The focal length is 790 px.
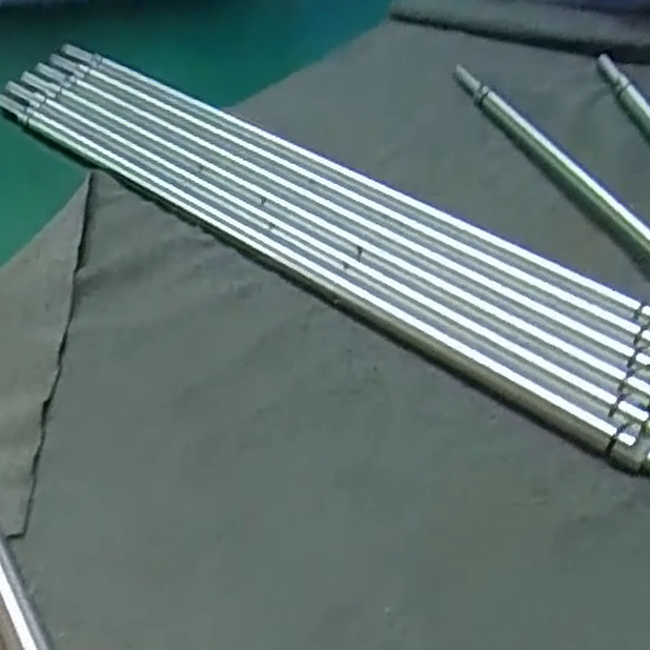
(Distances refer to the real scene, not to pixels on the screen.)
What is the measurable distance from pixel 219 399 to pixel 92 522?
0.138 feet

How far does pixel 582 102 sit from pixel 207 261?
153 millimetres

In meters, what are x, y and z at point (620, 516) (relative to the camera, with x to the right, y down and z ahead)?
(0.063, 0.041, 0.166)

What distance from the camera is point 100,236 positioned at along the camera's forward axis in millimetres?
246

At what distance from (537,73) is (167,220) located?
156 millimetres

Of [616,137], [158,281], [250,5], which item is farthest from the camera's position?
[250,5]

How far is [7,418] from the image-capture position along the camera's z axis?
0.197 meters

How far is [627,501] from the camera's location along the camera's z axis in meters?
0.167

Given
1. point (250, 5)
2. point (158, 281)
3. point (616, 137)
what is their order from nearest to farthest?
point (158, 281) → point (616, 137) → point (250, 5)

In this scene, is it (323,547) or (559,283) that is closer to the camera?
(323,547)

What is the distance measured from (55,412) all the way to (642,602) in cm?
14.0

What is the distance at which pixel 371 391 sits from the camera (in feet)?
0.644

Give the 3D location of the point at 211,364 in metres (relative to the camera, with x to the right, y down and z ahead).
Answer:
(-0.029, 0.010, 0.206)

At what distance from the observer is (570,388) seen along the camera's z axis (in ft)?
0.605

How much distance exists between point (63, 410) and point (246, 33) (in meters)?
0.291

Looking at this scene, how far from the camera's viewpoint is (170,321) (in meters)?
0.218

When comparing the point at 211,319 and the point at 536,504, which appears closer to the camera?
the point at 536,504

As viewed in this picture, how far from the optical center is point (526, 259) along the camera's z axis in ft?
0.697

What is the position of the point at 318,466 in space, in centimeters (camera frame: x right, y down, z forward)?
(-0.2, 3.3, 18.3)

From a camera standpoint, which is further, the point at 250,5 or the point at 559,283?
the point at 250,5

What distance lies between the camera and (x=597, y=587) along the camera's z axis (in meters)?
0.157

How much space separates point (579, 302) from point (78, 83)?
0.675ft

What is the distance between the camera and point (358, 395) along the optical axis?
0.196 m
